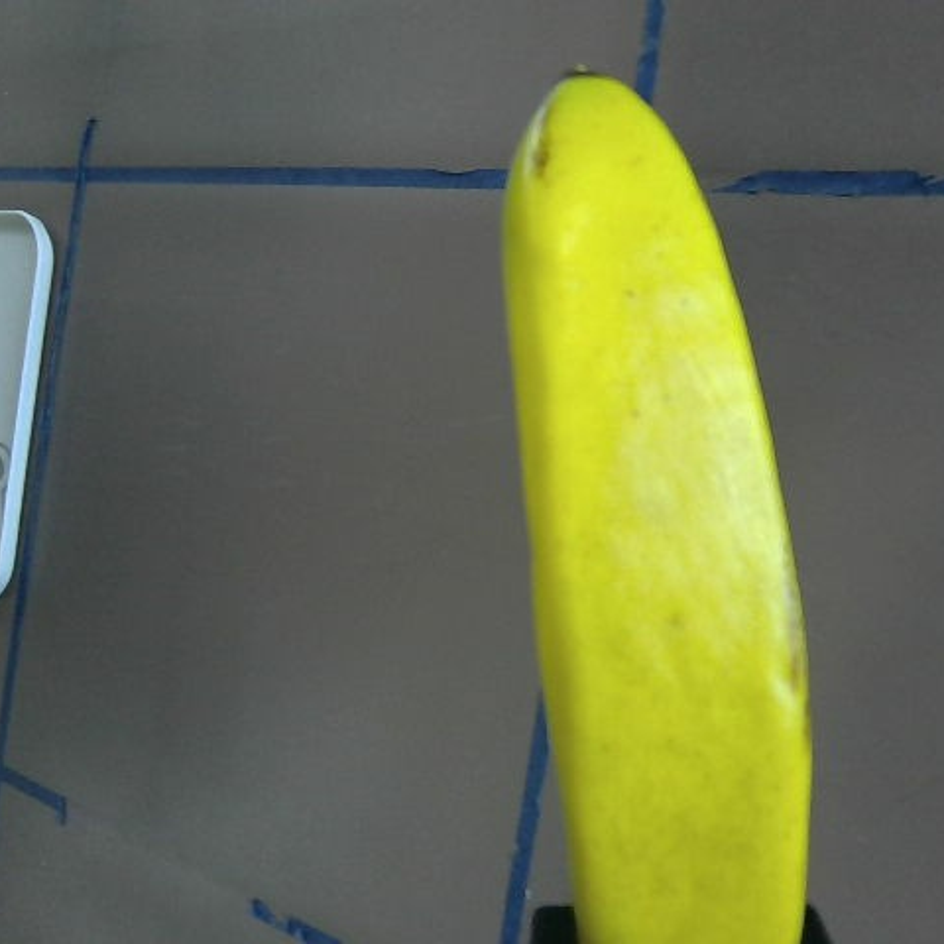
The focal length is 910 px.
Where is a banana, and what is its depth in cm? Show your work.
Position in the image: (665, 590)
Opposite edges: (529, 524), (781, 499)
Span in pixels = sqrt((781 - 529)**2 + (524 - 499)**2) = 253 px
Physical span ~ 3.2 cm
Distance from the camera = focal length * physical span / span in pixels = 910 * 3.2 / 253 = 11.5 cm
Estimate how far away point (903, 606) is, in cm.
35.1
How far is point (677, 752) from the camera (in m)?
0.111
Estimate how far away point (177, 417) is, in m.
0.542
